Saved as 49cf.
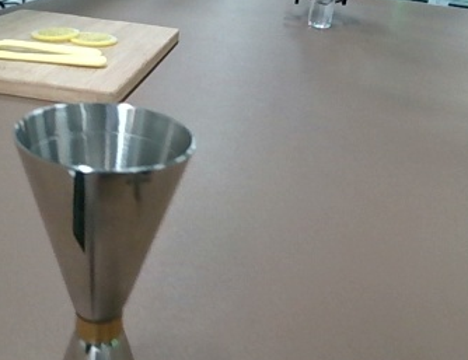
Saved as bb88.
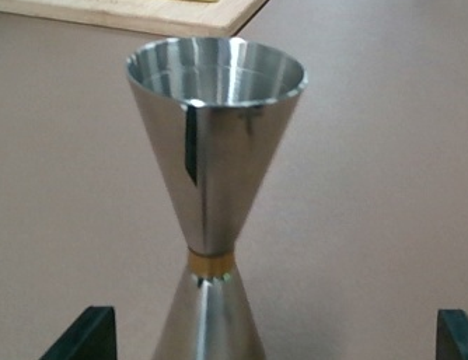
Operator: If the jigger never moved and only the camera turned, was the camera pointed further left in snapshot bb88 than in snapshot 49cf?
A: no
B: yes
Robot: B
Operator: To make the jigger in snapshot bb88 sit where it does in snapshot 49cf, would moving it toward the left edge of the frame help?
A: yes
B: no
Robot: A
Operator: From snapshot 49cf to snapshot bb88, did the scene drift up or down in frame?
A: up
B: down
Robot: A
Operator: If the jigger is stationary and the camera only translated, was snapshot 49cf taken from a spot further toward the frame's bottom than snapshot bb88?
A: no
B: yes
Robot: A
